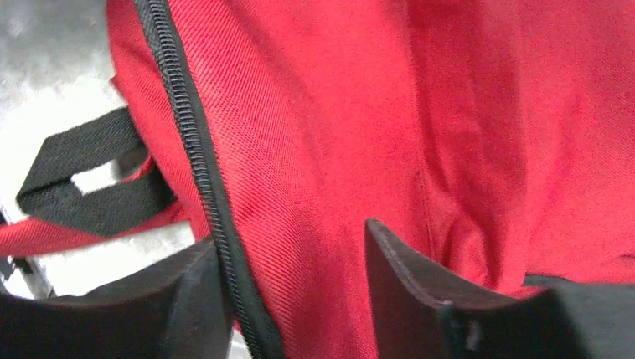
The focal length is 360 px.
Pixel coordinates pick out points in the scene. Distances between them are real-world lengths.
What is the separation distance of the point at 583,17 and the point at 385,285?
0.610ft

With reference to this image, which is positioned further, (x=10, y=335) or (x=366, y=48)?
(x=366, y=48)

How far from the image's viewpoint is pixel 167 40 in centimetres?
10.8

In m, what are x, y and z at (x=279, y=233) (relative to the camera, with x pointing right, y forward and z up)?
(-0.012, 0.117, -0.017)

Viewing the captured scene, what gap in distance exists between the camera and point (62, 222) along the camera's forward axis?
15.8cm

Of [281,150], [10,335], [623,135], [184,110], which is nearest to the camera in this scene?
[10,335]

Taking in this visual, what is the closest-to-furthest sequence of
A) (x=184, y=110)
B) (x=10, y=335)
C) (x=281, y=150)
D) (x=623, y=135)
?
(x=10, y=335) < (x=184, y=110) < (x=281, y=150) < (x=623, y=135)

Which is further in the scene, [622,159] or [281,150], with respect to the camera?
[622,159]

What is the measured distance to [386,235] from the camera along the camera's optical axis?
12.0 centimetres

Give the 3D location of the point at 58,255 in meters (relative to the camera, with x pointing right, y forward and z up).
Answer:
(-0.150, 0.209, -0.044)

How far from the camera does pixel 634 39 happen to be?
189mm

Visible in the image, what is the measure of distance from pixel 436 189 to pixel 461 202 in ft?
0.055

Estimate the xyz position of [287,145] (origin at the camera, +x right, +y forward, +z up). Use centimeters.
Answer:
(-1.1, 13.0, 1.2)

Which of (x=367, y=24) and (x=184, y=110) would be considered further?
(x=367, y=24)

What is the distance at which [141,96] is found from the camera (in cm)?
16.6

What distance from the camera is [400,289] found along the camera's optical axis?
85 millimetres

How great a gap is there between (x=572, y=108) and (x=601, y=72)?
24 mm

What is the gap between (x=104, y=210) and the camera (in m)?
0.167

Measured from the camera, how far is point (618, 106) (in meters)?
0.195

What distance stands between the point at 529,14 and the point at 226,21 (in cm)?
16.0

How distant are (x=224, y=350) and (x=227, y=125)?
7.2 centimetres

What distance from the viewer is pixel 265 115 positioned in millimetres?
124

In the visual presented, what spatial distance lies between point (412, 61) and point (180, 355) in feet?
0.672
